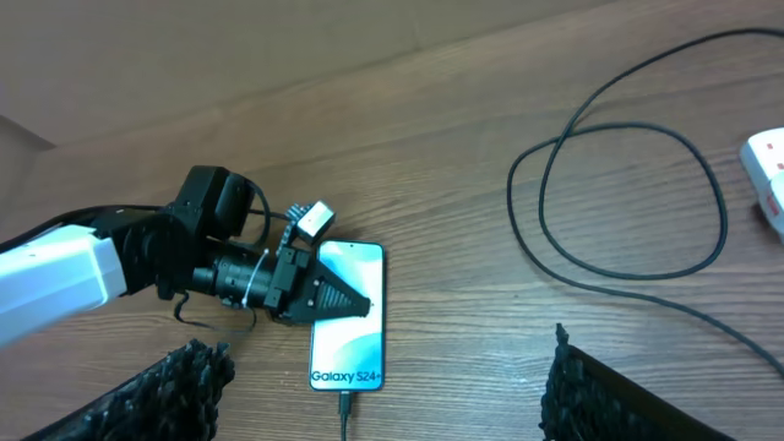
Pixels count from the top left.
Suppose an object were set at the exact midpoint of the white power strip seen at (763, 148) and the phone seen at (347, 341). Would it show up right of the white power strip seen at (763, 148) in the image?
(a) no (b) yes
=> (a)
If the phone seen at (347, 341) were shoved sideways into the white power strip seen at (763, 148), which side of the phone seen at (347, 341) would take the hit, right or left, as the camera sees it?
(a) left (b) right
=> (b)
